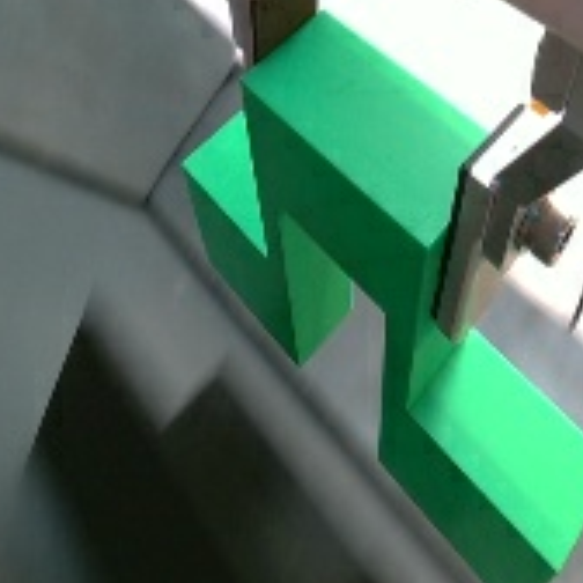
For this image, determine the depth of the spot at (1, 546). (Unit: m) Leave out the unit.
0.172
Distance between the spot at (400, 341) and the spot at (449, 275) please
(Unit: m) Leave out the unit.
0.025
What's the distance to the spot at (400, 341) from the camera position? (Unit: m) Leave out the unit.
0.140
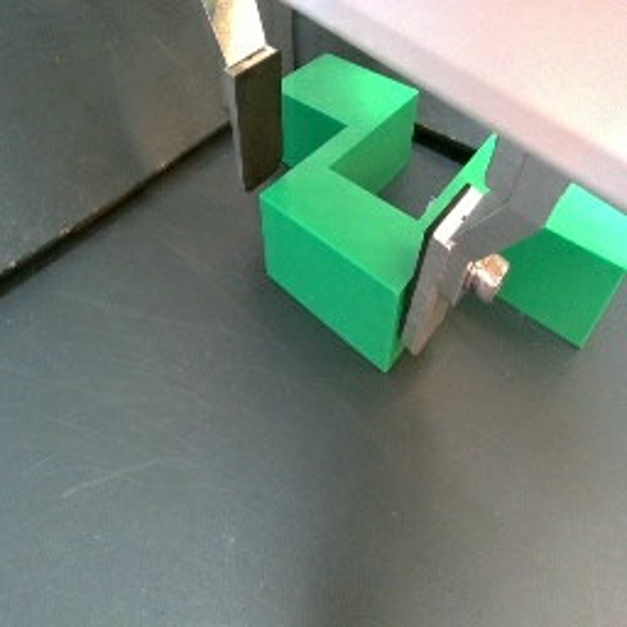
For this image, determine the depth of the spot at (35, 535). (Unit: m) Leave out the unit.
0.109
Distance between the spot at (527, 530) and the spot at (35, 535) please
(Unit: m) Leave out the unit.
0.141
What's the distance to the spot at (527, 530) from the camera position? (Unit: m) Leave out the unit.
0.108
